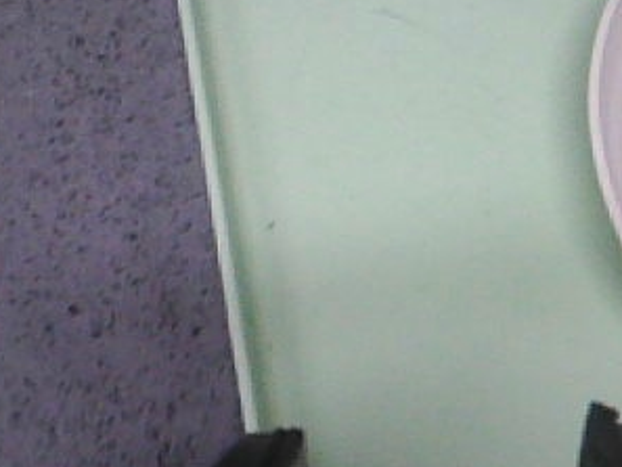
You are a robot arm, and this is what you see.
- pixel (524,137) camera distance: 296 millimeters
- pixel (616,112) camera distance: 281 millimeters
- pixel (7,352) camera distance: 273 millimeters
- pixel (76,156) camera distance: 294 millimeters
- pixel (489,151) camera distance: 294 millimeters
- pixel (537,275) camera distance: 279 millimeters
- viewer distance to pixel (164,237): 285 millimeters
